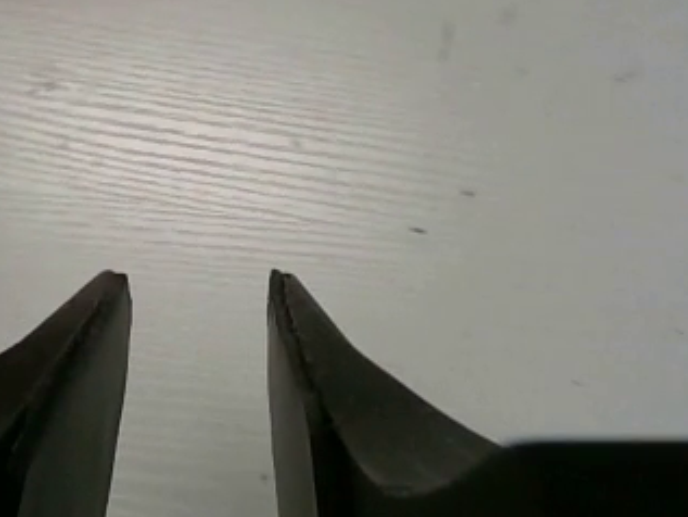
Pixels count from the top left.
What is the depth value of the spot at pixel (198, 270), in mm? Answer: 291 millimetres
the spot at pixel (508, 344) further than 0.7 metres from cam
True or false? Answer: False
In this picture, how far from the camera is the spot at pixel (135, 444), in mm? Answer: 285 millimetres
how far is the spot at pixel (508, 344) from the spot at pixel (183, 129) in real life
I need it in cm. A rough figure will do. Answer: 13 centimetres
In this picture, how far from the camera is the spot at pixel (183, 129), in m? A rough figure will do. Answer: 0.29 metres
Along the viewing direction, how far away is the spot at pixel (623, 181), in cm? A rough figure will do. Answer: 31 centimetres
